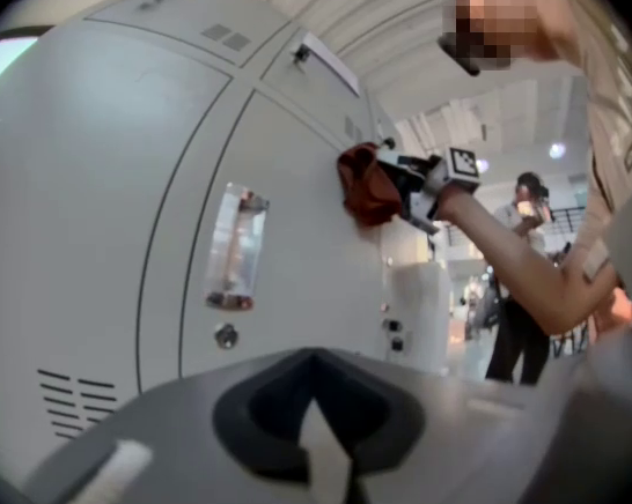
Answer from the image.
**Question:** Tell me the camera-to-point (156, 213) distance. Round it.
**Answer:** 10 cm

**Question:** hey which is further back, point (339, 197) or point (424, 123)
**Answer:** point (424, 123)

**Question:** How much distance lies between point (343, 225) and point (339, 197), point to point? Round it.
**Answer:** 5 cm

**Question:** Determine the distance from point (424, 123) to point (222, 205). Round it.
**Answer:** 552 cm

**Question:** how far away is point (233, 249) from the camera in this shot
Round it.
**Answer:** 14 cm

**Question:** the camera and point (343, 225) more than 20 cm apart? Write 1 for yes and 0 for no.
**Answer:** 1

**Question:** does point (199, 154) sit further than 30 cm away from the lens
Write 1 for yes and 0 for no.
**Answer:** 0

